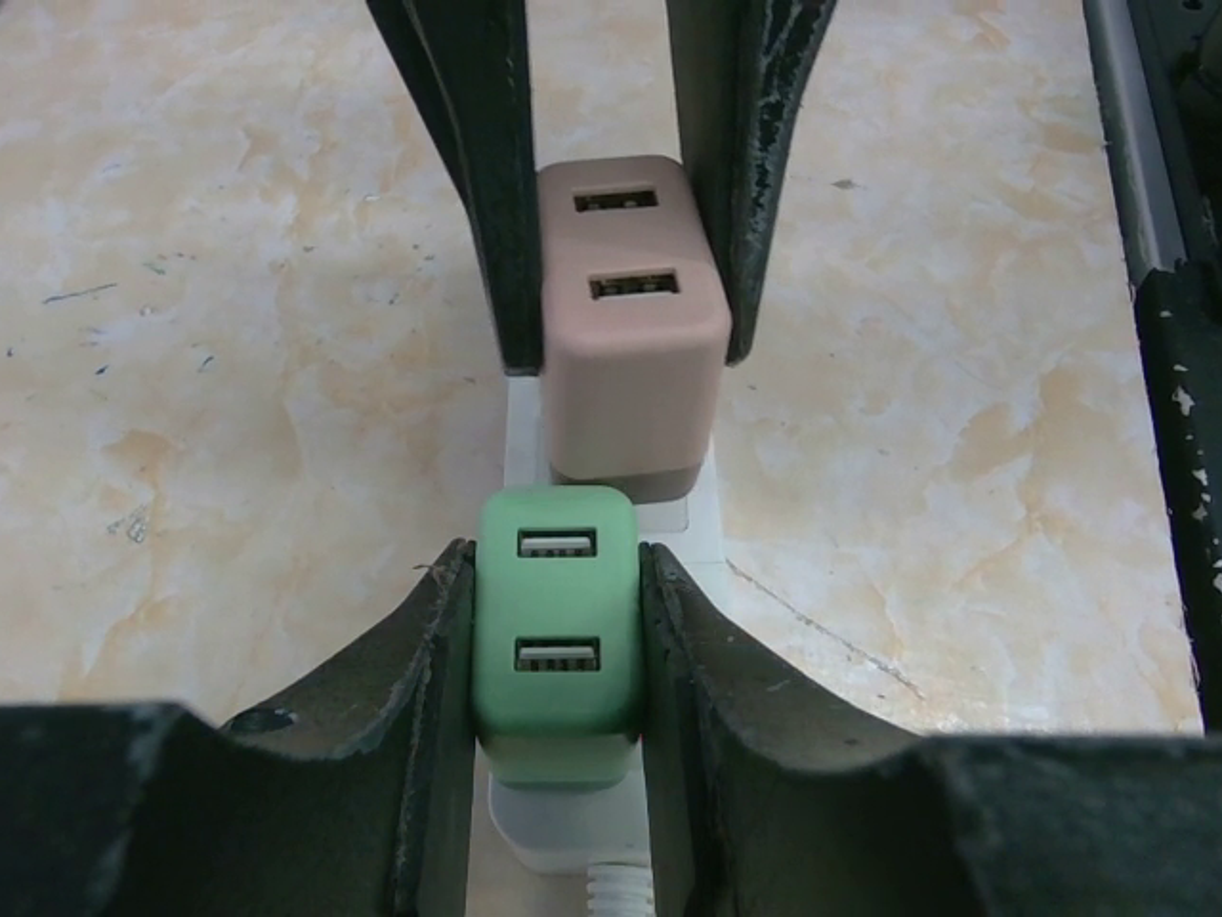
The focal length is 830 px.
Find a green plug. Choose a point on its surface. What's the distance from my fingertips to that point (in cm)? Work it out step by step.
Where the fingertips would meet: at (561, 566), depth ≈ 14.9 cm
Green plug: at (556, 679), depth ≈ 11.7 cm
Ahead = object depth - fingertip depth = 11.7 - 14.9 = -3.2 cm
Right of the fingertips ≈ -0.1 cm
Down from the fingertips ≈ 1.2 cm
Straight-line distance = √(ahead² + right² + down²) = √((-3.2)² + (-0.1)² + 1.2²) = 3.4 cm
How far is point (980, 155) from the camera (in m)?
0.282
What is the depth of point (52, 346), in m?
0.266
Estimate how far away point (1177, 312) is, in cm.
23.8
